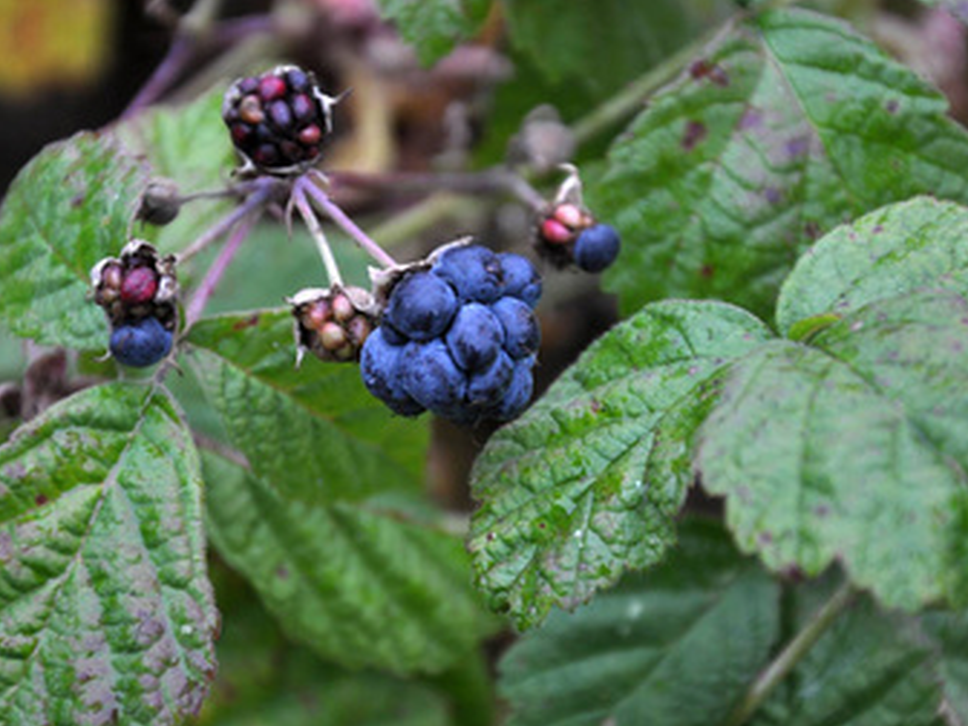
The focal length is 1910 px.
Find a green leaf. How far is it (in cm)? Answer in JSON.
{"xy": [908, 445], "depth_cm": 14.1}
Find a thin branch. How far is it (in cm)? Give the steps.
Position in the image: (220, 266)
Edges: (182, 335), (254, 211)
Apparent size = sqrt((254 - 182)^2 + (335 - 211)^2) = 143 px
Physical size: about 1.3 cm
Depth = focal length * physical size / apparent size = 1910 * 1.3 / 143 = 17.4 cm
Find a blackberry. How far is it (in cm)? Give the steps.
Position in the image: (456, 338)
Edges: (390, 407), (528, 263)
Apparent size = sqrt((528 - 390)^2 + (407 - 263)^2) = 199 px
Physical size: about 1.5 cm
Depth = focal length * physical size / apparent size = 1910 * 1.5 / 199 = 14.4 cm
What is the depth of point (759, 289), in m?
0.179
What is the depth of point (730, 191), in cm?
18.0
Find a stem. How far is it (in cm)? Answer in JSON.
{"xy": [701, 44], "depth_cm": 20.4}
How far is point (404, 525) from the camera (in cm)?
20.2
